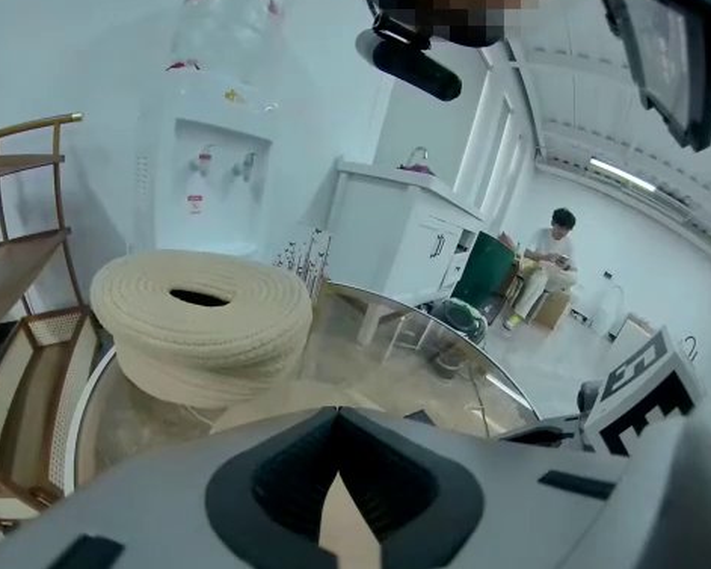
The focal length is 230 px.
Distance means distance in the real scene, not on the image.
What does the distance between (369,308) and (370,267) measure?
1.678 ft

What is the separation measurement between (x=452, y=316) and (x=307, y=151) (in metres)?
1.051

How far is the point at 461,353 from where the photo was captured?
44.3 cm

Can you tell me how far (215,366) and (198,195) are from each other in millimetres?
452

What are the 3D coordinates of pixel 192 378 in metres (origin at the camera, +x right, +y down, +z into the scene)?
(-0.120, 0.070, 0.137)

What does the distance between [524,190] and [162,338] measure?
5254mm

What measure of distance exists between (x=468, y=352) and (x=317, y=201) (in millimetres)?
944

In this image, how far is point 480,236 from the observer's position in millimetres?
1643

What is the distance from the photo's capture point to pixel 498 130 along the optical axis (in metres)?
2.380

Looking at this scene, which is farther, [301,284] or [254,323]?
[301,284]

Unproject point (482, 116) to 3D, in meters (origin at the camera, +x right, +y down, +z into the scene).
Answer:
(1.354, -1.750, 1.952)

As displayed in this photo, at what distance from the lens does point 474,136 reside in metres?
2.044

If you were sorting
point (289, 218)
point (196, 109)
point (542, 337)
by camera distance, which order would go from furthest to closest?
point (542, 337), point (289, 218), point (196, 109)

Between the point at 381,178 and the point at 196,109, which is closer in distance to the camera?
the point at 196,109

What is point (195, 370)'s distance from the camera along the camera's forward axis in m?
0.135

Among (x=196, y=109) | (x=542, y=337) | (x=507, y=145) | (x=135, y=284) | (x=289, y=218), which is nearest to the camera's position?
(x=135, y=284)

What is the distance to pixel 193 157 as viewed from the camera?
362 millimetres

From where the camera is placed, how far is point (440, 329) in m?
0.477

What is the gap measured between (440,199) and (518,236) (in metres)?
4.424

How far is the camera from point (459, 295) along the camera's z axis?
2.020m

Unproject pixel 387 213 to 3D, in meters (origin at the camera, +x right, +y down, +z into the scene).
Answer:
(0.133, -0.294, 0.926)

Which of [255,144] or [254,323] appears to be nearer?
[254,323]

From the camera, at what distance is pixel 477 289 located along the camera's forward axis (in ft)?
6.361
